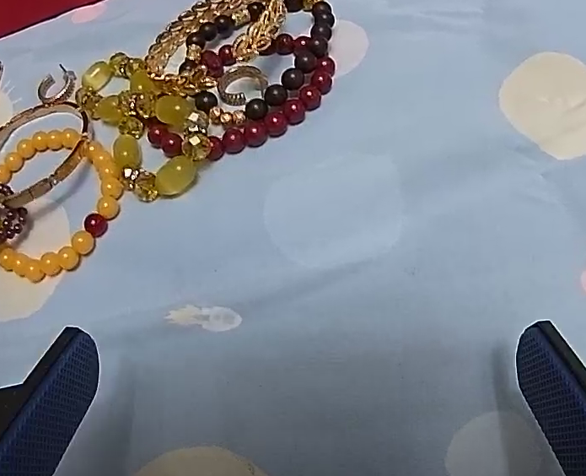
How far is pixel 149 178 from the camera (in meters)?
0.17

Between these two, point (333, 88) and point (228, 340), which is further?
point (333, 88)

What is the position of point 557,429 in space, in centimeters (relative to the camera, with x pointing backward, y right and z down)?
(-9.1, 5.3, 4.0)

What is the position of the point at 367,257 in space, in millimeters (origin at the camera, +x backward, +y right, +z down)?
(-149, 21, 6)

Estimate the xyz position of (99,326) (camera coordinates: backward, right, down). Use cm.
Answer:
(-15.4, -6.0, 2.8)

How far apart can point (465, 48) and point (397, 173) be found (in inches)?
2.42

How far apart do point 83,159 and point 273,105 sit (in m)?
0.07

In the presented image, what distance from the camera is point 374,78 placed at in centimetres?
17.8

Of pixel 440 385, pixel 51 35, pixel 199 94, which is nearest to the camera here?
pixel 440 385

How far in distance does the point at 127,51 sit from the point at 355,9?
98 mm

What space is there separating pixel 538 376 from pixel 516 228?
0.05 meters

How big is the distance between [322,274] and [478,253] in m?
0.04

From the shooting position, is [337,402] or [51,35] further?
[51,35]

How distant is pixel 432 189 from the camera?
15.5 cm

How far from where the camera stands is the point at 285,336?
0.14 meters

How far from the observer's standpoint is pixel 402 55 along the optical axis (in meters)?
0.18

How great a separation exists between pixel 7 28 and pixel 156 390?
209mm

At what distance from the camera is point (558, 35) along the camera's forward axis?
17.3cm

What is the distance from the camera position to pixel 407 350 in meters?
0.14

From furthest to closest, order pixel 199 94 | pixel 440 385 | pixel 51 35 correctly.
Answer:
pixel 51 35 → pixel 199 94 → pixel 440 385

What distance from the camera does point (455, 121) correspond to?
0.539 ft

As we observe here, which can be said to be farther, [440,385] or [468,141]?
[468,141]

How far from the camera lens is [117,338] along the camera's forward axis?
0.15 meters
